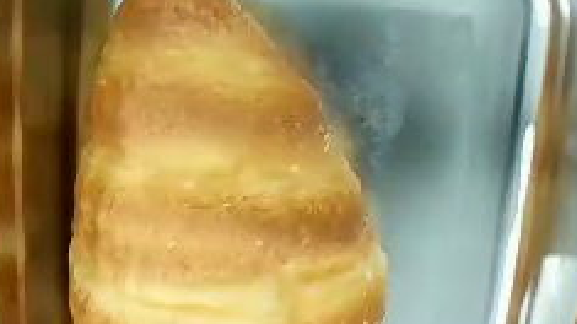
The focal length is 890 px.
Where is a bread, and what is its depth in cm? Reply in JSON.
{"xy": [227, 249], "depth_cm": 16.9}
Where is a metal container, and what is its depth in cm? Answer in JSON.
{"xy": [482, 28], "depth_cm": 20.0}
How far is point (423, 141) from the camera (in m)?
0.209
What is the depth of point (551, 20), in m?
0.196
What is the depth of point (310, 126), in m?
0.181
